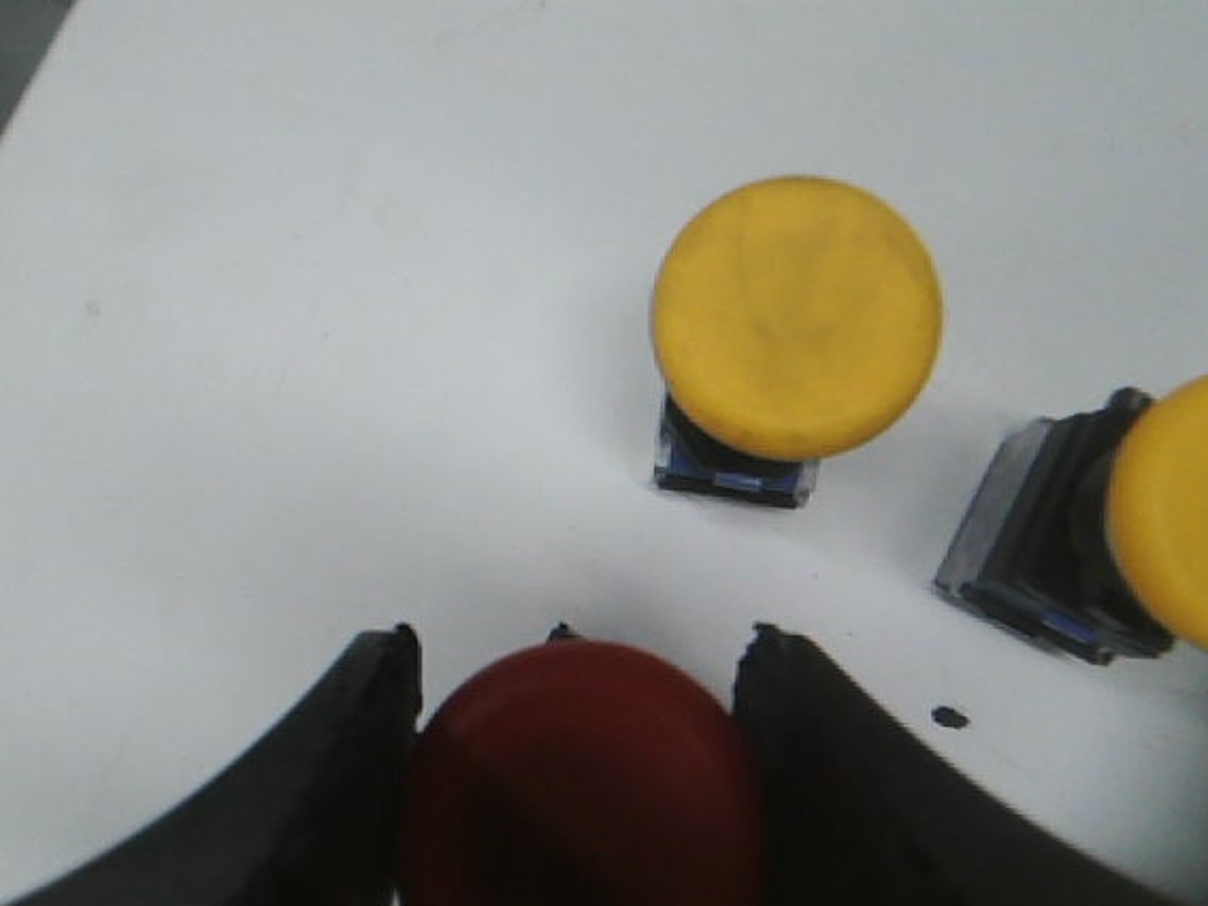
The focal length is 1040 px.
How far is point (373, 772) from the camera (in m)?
0.103
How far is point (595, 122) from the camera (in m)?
0.221
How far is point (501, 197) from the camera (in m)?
0.219
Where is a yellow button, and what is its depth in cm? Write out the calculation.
Position in the image: (795, 318)
Opposite edges: (653, 318), (940, 318)
Size in pixels = 940 − 653 = 287 px
Physical size ≈ 3.8 cm
Depth = focal length × physical size ÷ size in pixels = 1040 × 3.8 ÷ 287 = 13.8 cm
